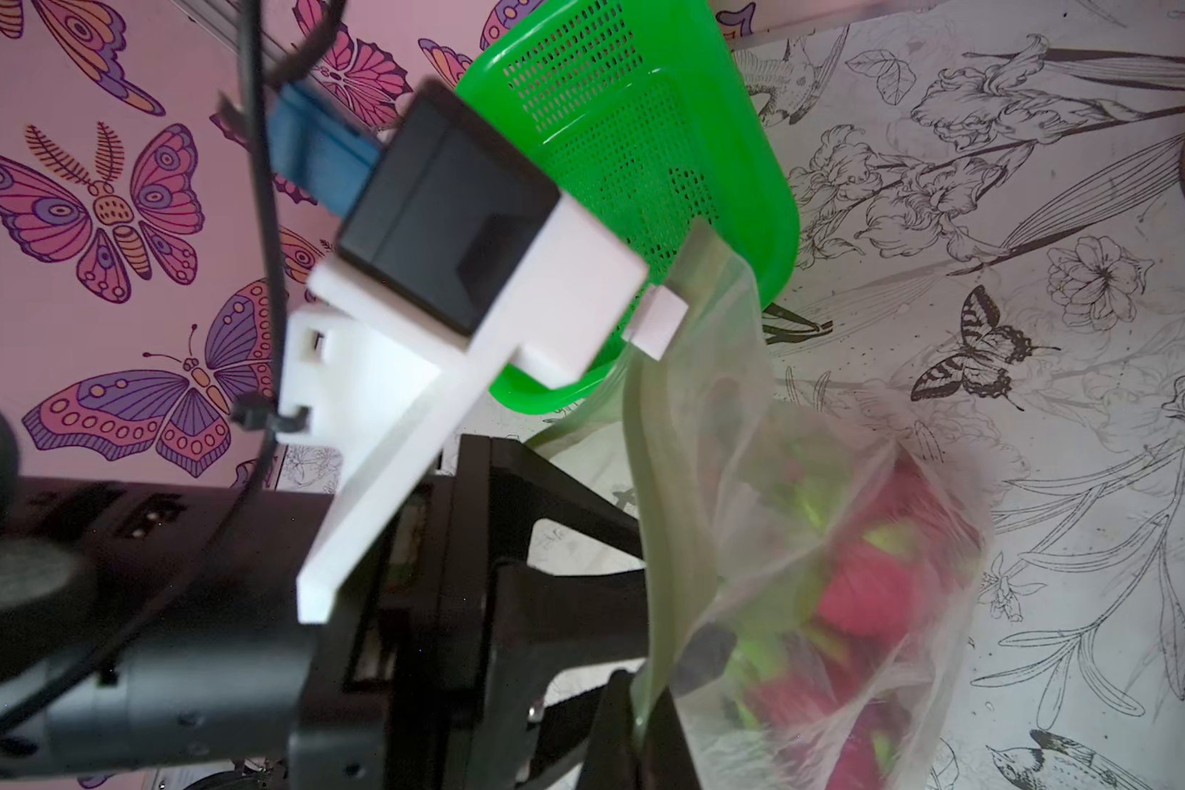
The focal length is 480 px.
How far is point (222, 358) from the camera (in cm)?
63.6
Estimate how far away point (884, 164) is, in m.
0.40
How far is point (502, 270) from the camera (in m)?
0.08
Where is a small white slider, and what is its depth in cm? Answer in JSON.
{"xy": [657, 328], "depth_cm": 11.9}
